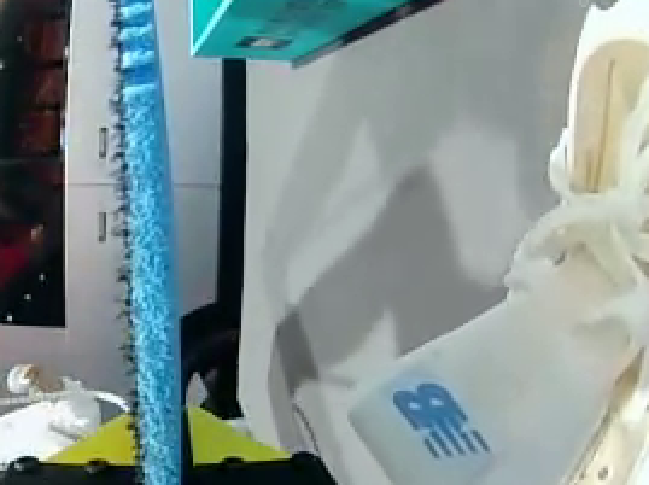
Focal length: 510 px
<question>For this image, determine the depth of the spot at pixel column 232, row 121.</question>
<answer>262 centimetres</answer>
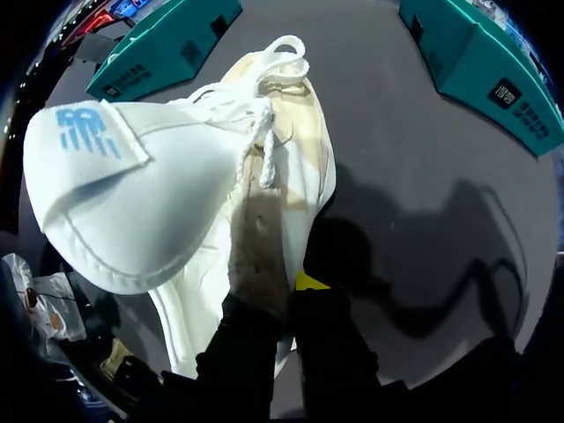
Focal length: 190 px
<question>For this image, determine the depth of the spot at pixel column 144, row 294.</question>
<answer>21 centimetres</answer>
